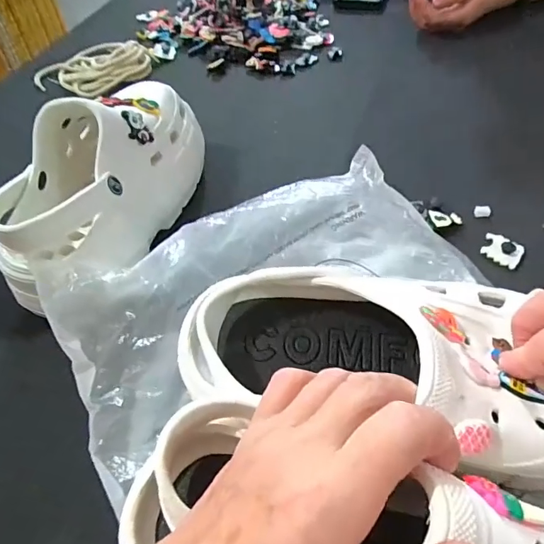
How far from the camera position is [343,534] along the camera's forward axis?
0.14 metres

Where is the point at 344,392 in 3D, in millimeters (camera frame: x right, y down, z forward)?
(28, 47, 183)

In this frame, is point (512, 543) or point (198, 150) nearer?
point (512, 543)

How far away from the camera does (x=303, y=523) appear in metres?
0.14

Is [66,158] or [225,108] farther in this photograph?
[225,108]

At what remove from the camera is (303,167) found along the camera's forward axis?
0.52 meters

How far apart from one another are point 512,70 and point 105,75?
1.694 ft

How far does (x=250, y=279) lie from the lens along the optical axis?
0.868 ft

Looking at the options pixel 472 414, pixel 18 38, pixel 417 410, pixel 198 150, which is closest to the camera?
pixel 417 410

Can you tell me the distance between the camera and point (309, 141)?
53.8 centimetres

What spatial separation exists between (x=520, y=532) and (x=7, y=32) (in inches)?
89.22

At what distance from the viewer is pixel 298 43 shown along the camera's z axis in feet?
2.16

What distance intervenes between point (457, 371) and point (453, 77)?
473 millimetres

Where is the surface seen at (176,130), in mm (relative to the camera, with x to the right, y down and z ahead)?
(-88, -130, 435)

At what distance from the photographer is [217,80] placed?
23.97 inches

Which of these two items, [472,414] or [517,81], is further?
[517,81]

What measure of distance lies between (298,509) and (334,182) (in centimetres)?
29.7

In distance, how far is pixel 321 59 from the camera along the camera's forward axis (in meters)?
0.63

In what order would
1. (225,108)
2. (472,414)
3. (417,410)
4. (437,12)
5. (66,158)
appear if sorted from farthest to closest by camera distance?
(437,12) → (225,108) → (66,158) → (472,414) → (417,410)

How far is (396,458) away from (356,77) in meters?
0.55

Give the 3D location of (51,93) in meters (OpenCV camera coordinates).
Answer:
(-0.293, -0.237, 0.627)

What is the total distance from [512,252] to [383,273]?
12.1cm

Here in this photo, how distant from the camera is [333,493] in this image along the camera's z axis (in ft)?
0.46
